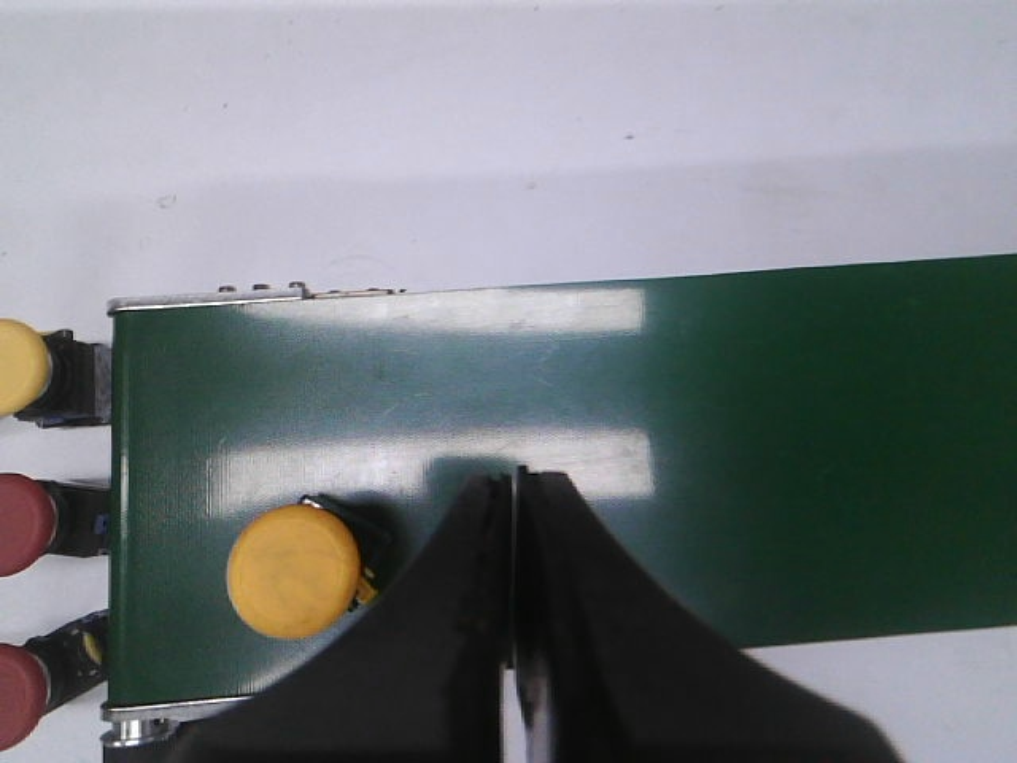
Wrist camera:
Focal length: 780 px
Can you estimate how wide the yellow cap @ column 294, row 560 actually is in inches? 1.6 inches wide.
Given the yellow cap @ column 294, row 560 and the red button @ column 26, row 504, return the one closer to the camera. The yellow cap is nearer.
